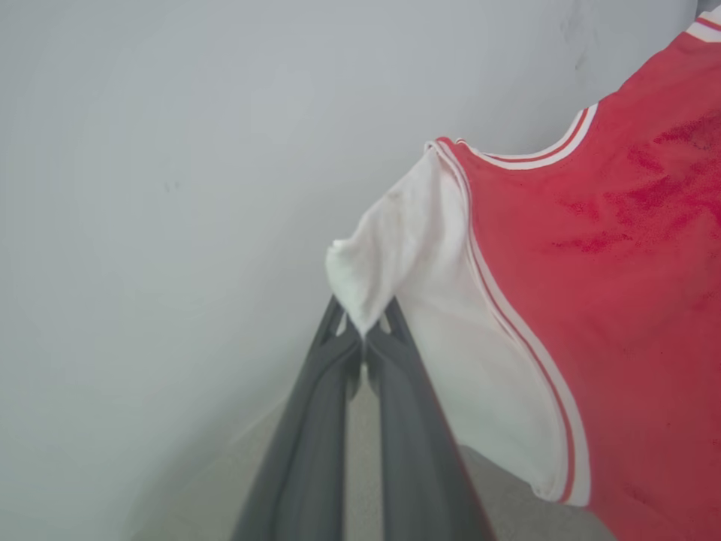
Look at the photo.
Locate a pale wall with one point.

<91, 188>

